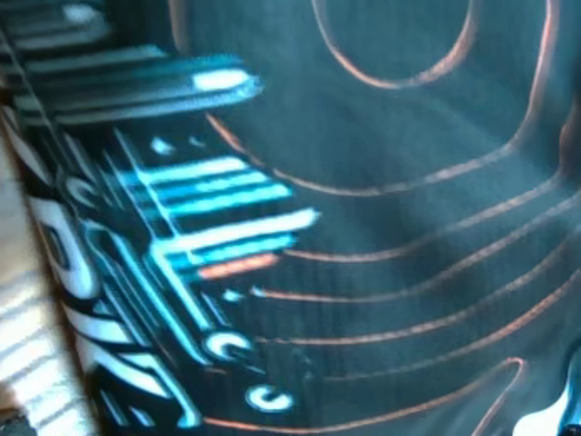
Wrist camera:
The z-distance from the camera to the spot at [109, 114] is 0.065 m.
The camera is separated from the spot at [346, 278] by 0.084 m.
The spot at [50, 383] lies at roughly 0.096 m from the camera.
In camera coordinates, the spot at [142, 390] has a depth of 0.081 m.
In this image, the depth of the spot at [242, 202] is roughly 0.073 m.
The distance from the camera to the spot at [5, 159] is 0.084 m.
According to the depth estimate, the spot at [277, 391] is 0.086 m from the camera.
